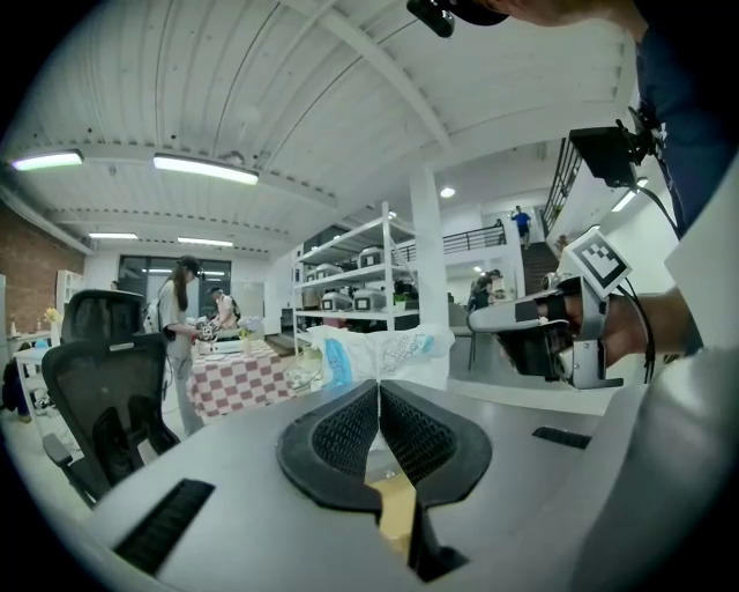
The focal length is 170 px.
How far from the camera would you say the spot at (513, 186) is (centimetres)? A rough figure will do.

Close to 486 cm.

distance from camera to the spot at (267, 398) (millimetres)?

1058 mm from the camera.

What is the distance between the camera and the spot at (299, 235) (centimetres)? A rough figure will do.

Estimated at 387 cm.

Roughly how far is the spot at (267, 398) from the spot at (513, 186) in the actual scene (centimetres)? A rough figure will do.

Just about 845 cm.

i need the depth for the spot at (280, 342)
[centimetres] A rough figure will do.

The spot at (280, 342) sits about 421 cm away.

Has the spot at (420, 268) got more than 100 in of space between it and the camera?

No

